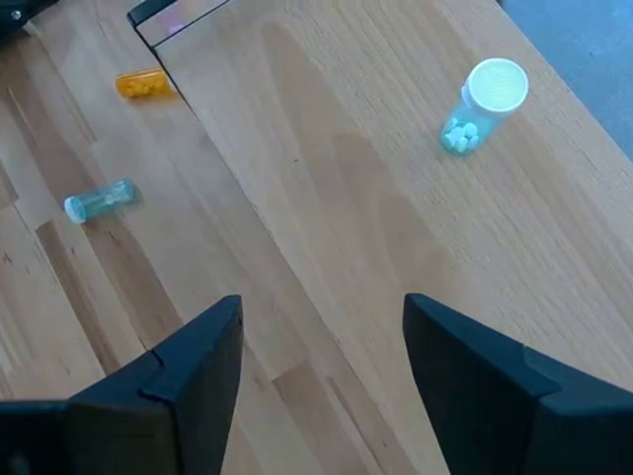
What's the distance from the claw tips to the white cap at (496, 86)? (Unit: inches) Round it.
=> 6
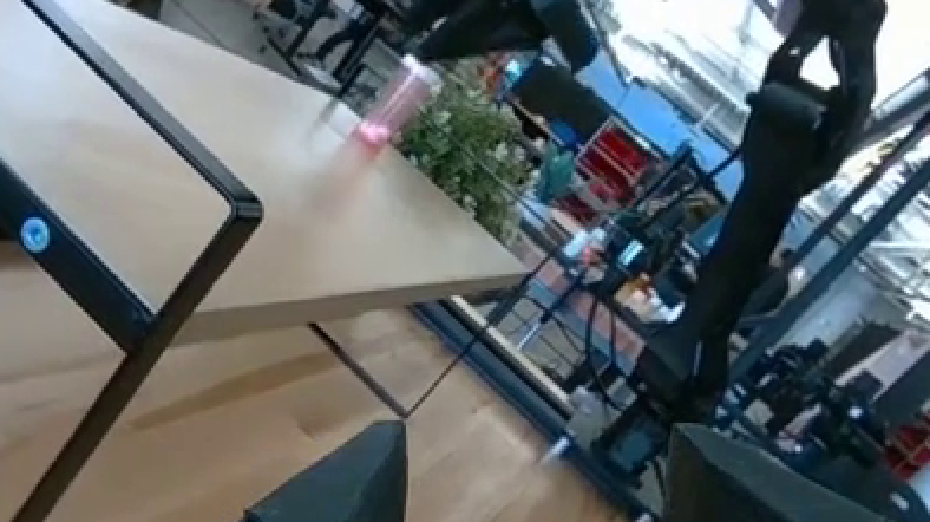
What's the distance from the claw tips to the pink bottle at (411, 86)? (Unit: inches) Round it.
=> 17
